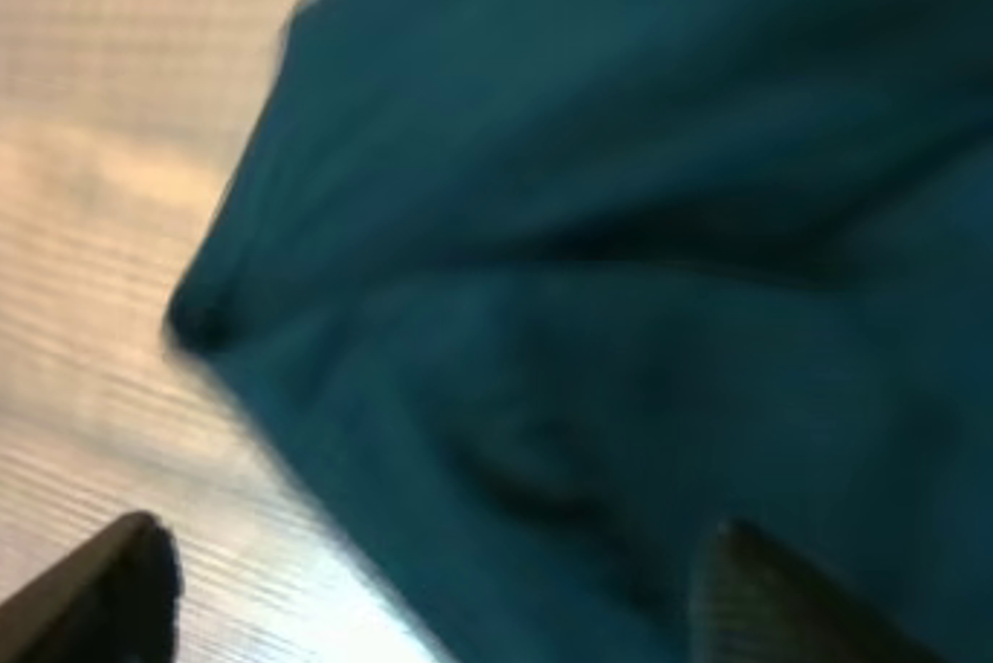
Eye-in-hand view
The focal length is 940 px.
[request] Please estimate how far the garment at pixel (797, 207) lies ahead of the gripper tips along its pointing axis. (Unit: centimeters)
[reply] About 10.1 centimeters.
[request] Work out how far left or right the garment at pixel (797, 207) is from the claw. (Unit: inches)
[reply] Right: 2.9 inches.
